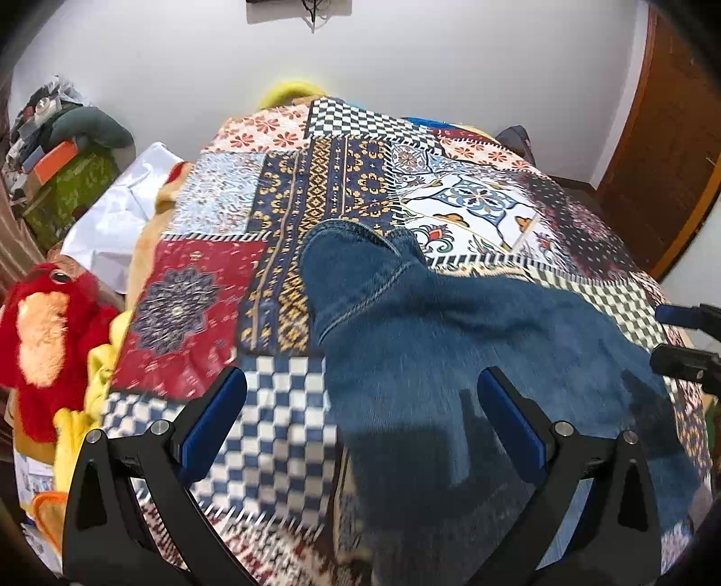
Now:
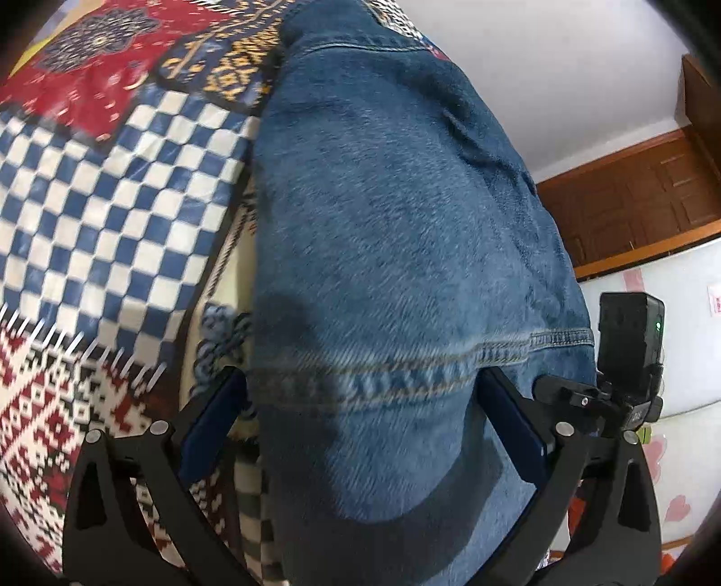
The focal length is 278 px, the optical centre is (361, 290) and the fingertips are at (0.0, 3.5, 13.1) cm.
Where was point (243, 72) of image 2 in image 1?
[299, 323]
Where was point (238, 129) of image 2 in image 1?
[320, 369]
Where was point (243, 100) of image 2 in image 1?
[312, 345]
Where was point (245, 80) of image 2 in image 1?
[305, 329]
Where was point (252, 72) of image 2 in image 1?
[306, 319]
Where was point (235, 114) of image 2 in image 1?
[313, 358]
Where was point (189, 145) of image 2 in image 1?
[293, 391]
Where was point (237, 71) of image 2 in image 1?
[295, 324]
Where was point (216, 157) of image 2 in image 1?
[316, 392]
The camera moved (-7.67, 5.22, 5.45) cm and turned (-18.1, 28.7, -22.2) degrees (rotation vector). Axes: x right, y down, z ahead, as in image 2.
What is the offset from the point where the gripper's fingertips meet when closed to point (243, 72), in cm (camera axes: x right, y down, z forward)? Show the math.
In image 1: (299, 323)
Lens distortion: too large to triangulate
Depth by eye ≈ 11.6 cm
Right of the camera ≈ -7.1 cm
Down from the camera ≈ -13.0 cm
Offset = (right, down, depth) − fingertips = (-7.1, -13.0, 11.6) − (0.0, 3.5, 13.1) = (-7.1, -16.5, -1.5) cm
Between the fingers? no
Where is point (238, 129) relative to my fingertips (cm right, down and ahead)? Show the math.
In image 1: (320, 369)
Lens distortion: too large to triangulate
Depth by eye ≈ 12.3 cm
Right of the camera ≈ -6.8 cm
Down from the camera ≈ -8.9 cm
Offset = (right, down, depth) − fingertips = (-6.8, -8.9, 12.3) − (0.0, 3.5, 13.1) = (-6.8, -12.4, -0.8) cm
Between the fingers? no
